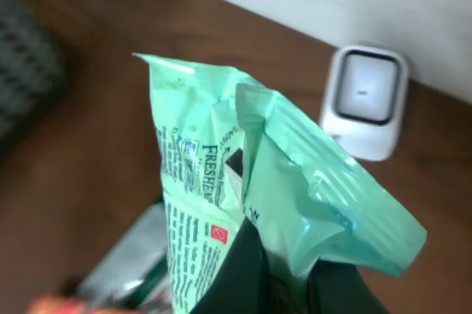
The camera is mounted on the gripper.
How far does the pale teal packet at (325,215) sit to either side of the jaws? It comes to 10 millimetres right.
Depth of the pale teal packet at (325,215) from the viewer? Maybe 81 millimetres.
